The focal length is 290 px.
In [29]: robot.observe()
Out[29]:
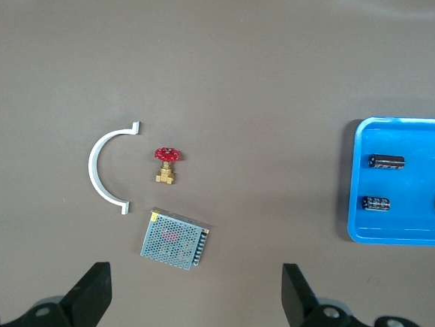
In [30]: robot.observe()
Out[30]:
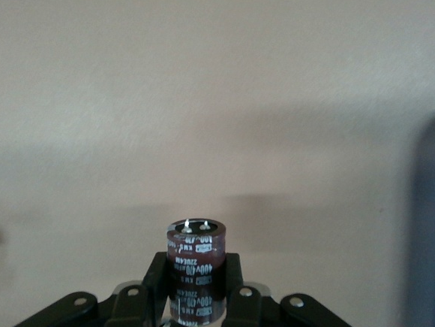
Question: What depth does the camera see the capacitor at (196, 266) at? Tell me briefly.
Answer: Looks like 13.1 centimetres.

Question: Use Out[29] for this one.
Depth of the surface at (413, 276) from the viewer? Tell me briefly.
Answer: It's about 64.6 centimetres away.

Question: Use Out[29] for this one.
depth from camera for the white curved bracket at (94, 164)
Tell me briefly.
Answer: That's 62.3 centimetres.

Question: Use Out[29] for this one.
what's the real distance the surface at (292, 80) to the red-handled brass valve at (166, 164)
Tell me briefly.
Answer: They're about 31.8 centimetres apart.

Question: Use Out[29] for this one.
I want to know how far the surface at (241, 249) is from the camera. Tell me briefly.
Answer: 64.6 centimetres from the camera.

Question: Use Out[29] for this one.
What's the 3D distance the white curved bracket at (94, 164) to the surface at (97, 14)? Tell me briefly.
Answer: That's roughly 31.5 centimetres.

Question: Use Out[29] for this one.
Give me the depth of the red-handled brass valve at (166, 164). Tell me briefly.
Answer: 60.7 centimetres.

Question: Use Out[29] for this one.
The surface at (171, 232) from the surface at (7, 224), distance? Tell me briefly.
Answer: My estimate is 38.2 centimetres.

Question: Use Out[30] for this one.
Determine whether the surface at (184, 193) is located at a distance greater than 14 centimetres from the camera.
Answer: yep

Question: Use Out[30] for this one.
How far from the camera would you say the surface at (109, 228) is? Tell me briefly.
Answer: Around 23.5 centimetres.

